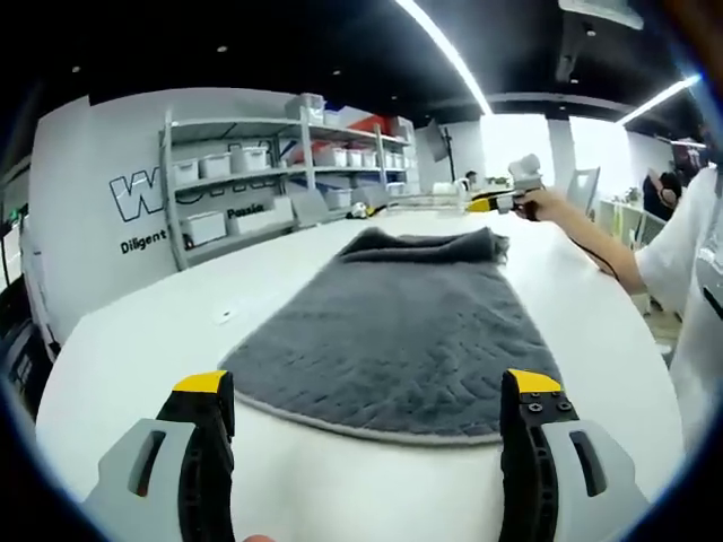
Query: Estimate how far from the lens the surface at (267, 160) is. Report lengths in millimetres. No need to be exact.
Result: ~2652 millimeters.
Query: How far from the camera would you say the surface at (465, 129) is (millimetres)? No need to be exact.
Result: ~5296 millimeters.
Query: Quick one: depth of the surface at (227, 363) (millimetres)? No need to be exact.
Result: ~209 millimeters.
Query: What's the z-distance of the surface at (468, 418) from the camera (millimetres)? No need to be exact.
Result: ~128 millimeters.
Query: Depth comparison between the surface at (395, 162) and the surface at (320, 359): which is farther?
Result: The surface at (395, 162).
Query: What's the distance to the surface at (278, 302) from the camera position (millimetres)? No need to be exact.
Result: ~368 millimeters.
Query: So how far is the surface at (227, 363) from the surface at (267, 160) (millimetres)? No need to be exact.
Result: ~3075 millimeters.
